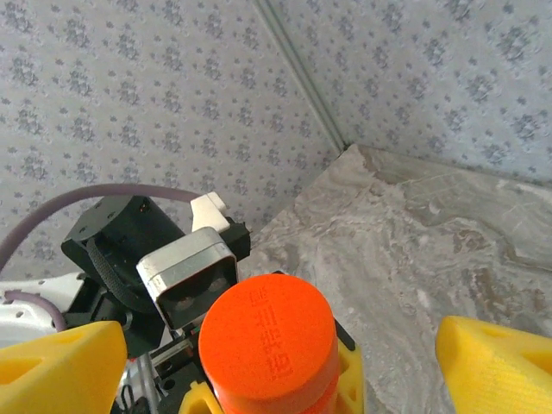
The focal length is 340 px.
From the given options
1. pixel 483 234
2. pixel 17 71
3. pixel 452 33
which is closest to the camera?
pixel 452 33

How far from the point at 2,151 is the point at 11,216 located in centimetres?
12.8

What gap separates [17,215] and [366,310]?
679mm

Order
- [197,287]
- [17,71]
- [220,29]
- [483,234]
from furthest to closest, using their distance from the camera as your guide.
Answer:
[220,29]
[17,71]
[483,234]
[197,287]

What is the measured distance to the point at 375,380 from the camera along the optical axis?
454mm

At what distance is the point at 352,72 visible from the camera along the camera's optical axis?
0.710 metres

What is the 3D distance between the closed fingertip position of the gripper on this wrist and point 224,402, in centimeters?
4.5

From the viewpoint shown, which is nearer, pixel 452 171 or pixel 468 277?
pixel 468 277

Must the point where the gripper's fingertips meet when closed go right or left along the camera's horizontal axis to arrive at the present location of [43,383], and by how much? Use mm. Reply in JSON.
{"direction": "left", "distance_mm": 46}

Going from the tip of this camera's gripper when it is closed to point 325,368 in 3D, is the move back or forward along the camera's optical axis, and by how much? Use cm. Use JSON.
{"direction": "forward", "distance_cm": 1.9}

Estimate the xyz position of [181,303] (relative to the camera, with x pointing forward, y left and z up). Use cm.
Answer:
(16.1, 4.6, -4.6)

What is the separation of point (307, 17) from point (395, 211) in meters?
0.436

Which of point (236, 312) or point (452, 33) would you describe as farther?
point (452, 33)

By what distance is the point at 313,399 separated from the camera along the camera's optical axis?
0.115 metres

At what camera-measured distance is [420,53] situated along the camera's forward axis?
540 millimetres

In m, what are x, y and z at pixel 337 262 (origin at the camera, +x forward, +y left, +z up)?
(0.638, -0.115, -0.105)

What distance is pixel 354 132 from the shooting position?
2.886ft

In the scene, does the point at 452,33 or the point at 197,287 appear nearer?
the point at 197,287

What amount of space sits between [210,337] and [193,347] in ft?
0.247

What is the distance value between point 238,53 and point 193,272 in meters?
0.718

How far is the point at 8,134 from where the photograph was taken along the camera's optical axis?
61.3 centimetres

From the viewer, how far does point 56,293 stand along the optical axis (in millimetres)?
288

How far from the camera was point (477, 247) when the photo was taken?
50.9 cm

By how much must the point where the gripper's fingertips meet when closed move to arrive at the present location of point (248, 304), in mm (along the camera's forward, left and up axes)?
(37, 12, -2)

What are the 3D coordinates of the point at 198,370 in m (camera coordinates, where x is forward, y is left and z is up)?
(0.176, 0.041, -0.086)

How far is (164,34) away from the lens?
0.683 meters

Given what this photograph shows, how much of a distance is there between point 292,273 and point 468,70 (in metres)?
0.462
